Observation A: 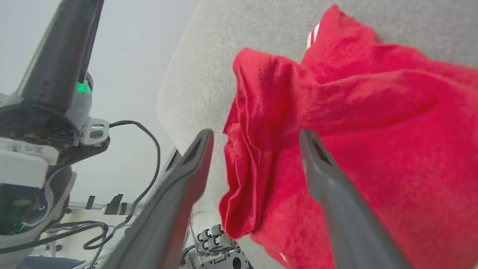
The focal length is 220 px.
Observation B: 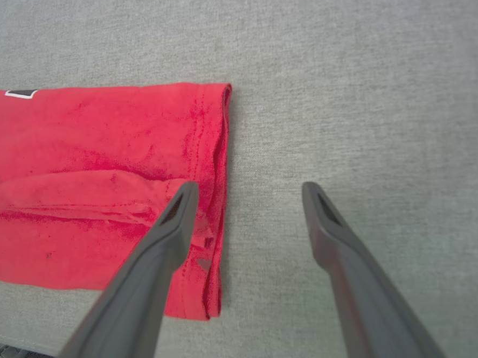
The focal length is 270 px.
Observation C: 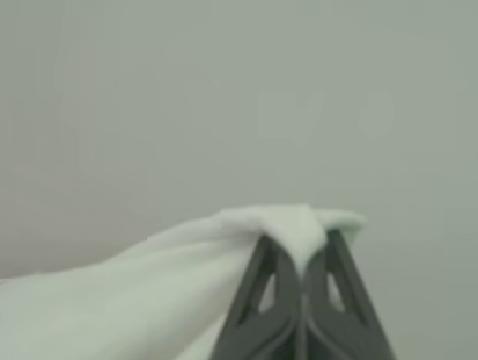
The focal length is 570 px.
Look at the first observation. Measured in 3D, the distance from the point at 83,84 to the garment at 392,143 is 8 inches.
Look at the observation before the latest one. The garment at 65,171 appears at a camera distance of 7 inches.
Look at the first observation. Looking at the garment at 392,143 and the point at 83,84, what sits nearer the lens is the garment at 392,143.
